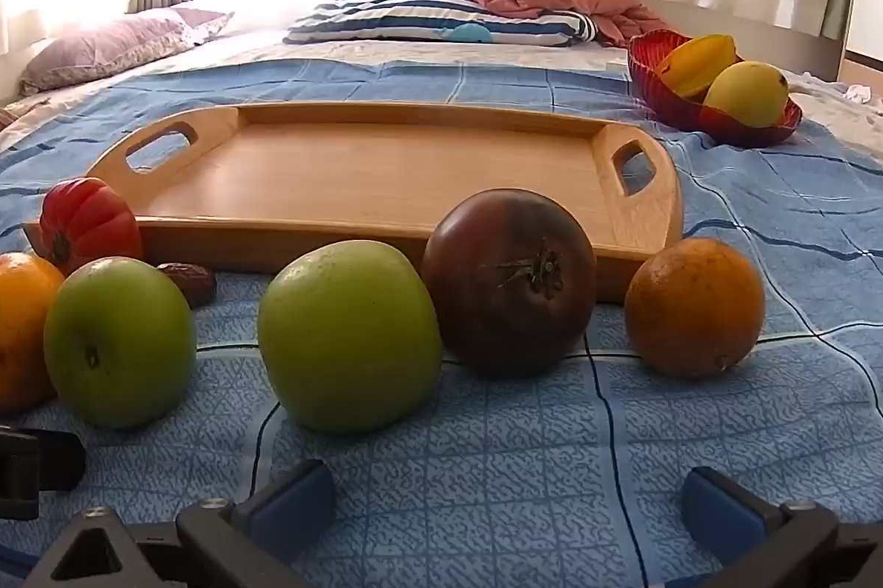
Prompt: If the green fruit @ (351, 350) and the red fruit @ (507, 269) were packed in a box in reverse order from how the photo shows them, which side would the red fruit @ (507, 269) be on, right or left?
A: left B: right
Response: A

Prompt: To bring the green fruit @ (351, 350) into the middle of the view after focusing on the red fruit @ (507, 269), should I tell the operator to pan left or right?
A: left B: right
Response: A

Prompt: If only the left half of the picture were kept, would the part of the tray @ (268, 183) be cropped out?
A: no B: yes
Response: A

